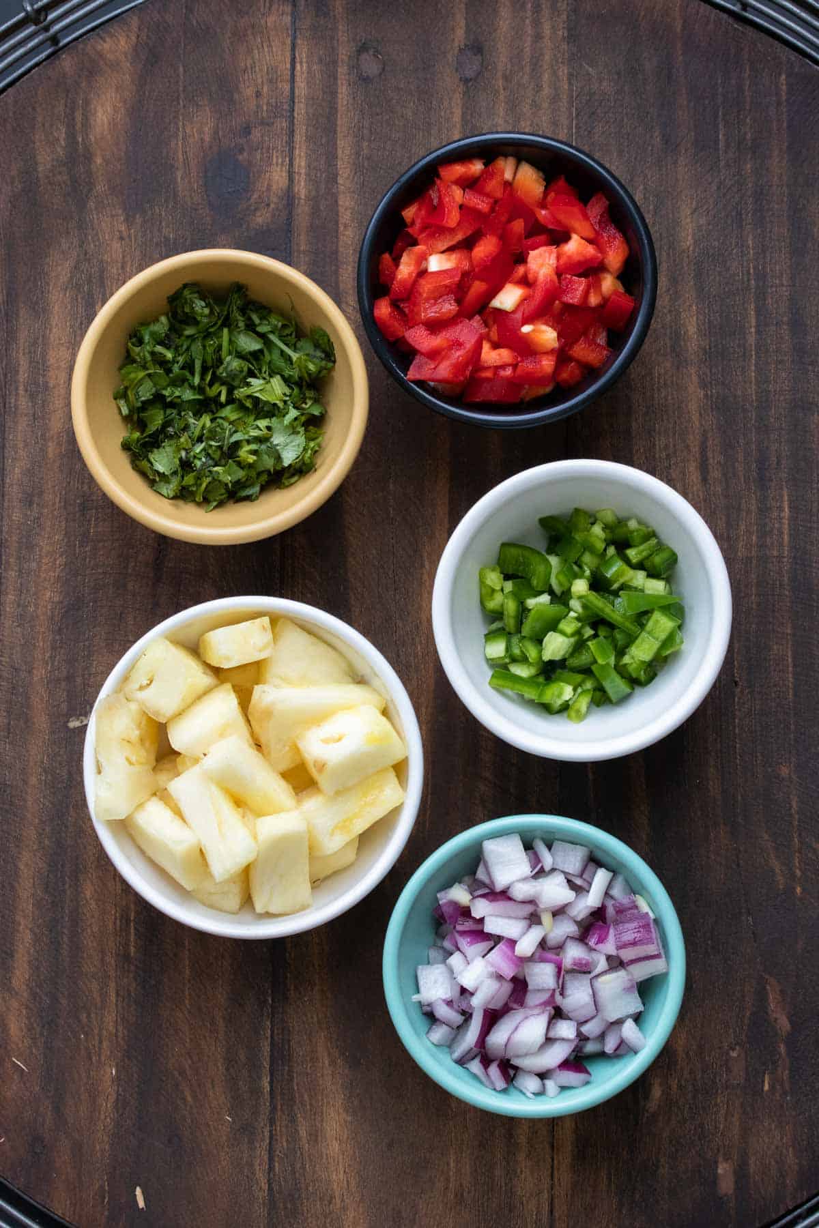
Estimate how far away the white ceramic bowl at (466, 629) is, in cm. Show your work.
Edge pixels: (581, 460), (581, 762)
True size ≈ 10.3 cm
Size in pixels = 762 - 460 = 302 px
Focal length ≈ 2200 px
Distance = focal length × true size / size in pixels = 2200 × 10.3 / 302 = 75.0 cm
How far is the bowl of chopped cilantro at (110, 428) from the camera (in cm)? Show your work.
Edge pixels: (70, 398), (370, 398)
True size ≈ 10.6 cm
Size in pixels = 370 - 70 = 300 px
Distance = focal length × true size / size in pixels = 2200 × 10.6 / 300 = 77.7 cm
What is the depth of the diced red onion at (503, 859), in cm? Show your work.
Edge pixels: (489, 839), (507, 888)
True size ≈ 1.8 cm
Size in pixels = √((507 - 489)² + (888 - 839)²) = 52 px
Distance = focal length × true size / size in pixels = 2200 × 1.8 / 52 = 76.2 cm
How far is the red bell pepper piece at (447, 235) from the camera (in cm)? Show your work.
Edge pixels: (420, 245), (479, 213)
True size ≈ 2.3 cm
Size in pixels = √((479 - 420)² + (245 - 213)²) = 67 px
Distance = focal length × true size / size in pixels = 2200 × 2.3 / 67 = 75.5 cm
